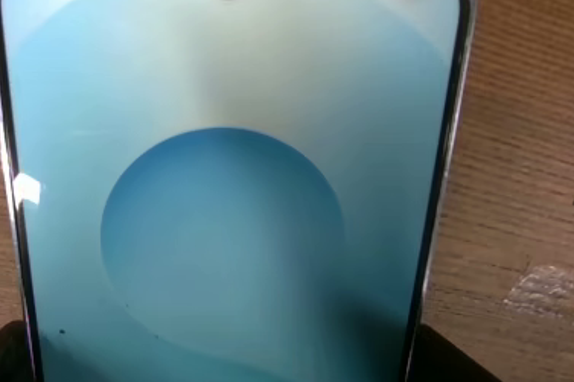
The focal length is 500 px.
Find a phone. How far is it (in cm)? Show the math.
Location: (230, 75)
Edge pixels: (8, 194), (439, 194)
Size in the image = 439 - 8 = 431 px
True size: about 7.0 cm
Distance = focal length * true size / size in the image = 500 * 7.0 / 431 = 8.1 cm
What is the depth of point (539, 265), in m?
0.16
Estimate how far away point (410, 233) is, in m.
0.08
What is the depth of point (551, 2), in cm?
14.5
